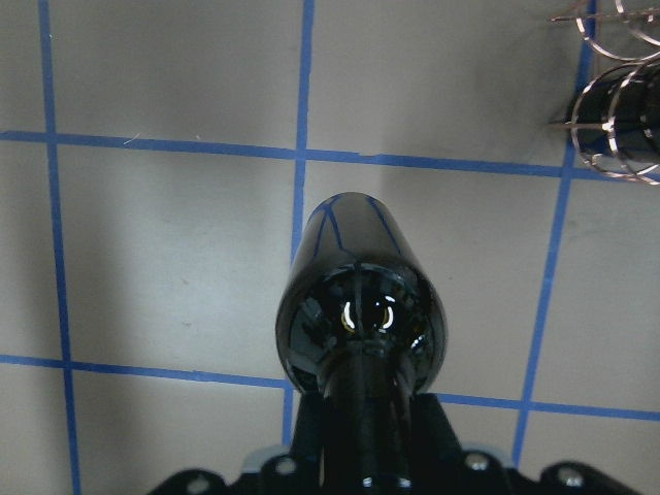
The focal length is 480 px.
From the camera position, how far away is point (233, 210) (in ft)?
1.52

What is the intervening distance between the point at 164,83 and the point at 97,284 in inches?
8.44

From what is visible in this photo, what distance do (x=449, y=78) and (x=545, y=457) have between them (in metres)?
0.40

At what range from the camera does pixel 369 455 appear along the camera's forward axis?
0.12 m

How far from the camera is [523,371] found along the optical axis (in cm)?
48.3

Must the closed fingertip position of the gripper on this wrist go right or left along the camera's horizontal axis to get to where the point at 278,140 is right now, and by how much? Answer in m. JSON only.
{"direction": "left", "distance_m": 0.064}

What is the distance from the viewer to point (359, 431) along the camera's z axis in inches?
4.90

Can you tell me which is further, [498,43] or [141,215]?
[141,215]

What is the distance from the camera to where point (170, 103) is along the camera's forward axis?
44.3cm

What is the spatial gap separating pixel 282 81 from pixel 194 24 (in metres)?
0.09

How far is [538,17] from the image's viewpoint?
408 mm

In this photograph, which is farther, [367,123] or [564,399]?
[564,399]

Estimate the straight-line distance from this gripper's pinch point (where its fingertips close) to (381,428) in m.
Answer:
0.04

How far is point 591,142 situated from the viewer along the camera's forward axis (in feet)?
1.26

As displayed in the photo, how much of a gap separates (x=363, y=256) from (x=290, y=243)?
28.0cm

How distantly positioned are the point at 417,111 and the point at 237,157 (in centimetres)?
17.1

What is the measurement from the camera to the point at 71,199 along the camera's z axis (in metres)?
0.47

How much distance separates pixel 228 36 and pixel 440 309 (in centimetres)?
34.3

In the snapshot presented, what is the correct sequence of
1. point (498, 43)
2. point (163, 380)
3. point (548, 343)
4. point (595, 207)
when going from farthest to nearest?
point (163, 380)
point (548, 343)
point (595, 207)
point (498, 43)

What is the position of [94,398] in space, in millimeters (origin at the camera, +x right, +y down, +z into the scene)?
(-264, 169, 520)

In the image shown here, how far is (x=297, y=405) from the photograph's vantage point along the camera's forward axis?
0.51 meters

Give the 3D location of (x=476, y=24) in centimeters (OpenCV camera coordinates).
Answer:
(12.2, -19.1, 41.2)

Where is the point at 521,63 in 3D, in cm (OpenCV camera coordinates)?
(16.2, -15.9, 41.7)

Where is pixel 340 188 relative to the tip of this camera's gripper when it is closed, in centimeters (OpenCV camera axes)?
(-0.6, -11.3, 29.1)

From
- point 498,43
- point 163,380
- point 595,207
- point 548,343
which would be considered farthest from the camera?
point 163,380

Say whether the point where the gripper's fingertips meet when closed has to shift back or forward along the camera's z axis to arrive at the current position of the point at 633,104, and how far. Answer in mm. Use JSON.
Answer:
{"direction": "forward", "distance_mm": 161}
